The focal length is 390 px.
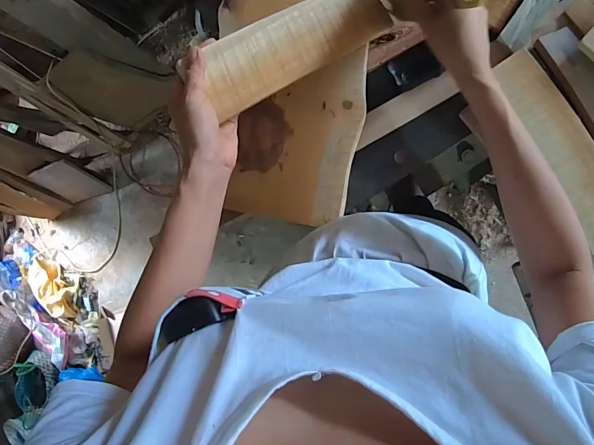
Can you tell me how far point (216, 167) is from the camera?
0.367 metres

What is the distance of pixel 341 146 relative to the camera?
47.6 cm

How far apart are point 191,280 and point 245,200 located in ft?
0.616

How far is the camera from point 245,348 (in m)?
0.208

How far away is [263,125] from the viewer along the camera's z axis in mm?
509

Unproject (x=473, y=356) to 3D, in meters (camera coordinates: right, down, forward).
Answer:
(0.088, 0.070, 0.176)

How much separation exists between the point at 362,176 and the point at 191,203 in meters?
0.240

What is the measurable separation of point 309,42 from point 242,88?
97mm

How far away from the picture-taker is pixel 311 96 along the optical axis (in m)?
0.483

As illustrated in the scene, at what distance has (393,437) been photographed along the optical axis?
0.168 meters

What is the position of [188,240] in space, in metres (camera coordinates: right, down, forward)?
(-0.102, 0.018, 0.363)

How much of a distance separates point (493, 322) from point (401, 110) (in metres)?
0.350

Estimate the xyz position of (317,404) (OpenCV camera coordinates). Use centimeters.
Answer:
(1.2, 9.9, 19.6)

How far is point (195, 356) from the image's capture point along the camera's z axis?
213 millimetres

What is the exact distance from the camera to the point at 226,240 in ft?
4.768

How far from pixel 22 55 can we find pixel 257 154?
141.5cm

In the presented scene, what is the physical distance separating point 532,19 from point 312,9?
0.298 meters

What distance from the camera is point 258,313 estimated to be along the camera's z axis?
228mm
